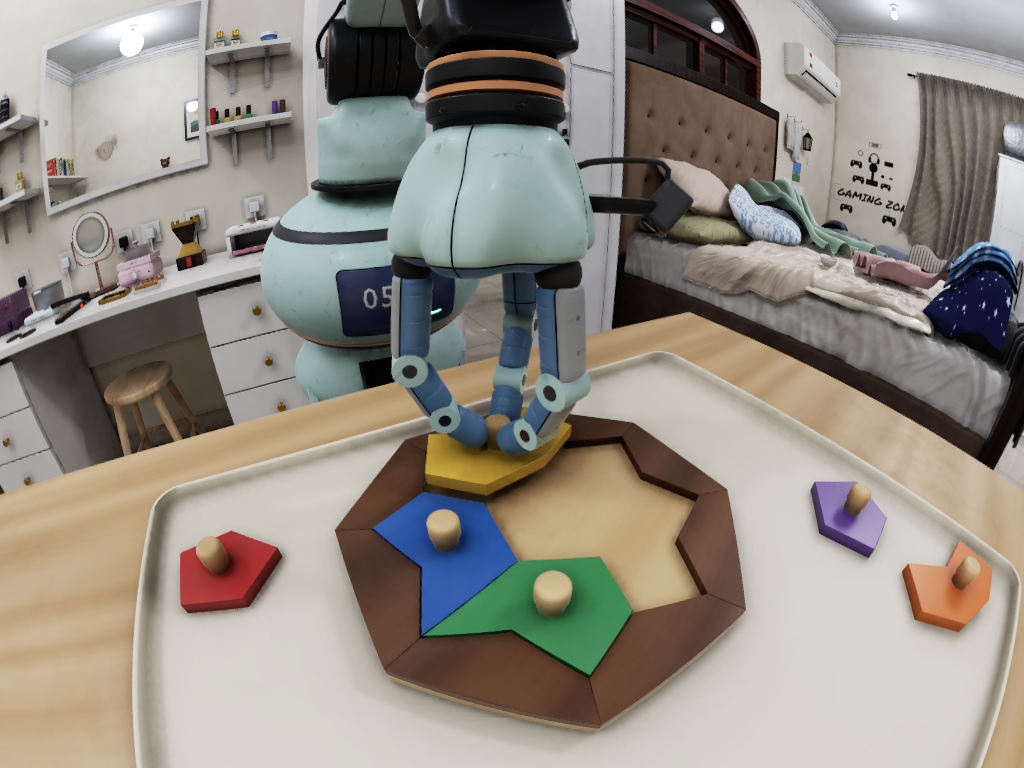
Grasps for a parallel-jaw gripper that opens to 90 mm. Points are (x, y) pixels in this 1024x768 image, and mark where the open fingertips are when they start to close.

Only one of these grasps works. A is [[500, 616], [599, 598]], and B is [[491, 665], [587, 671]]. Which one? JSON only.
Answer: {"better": "A", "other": "misses"}

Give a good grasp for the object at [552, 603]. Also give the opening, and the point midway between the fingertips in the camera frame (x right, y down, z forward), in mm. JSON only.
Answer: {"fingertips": [[507, 597], [593, 608]], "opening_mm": 35, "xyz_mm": [15, 89, 156]}

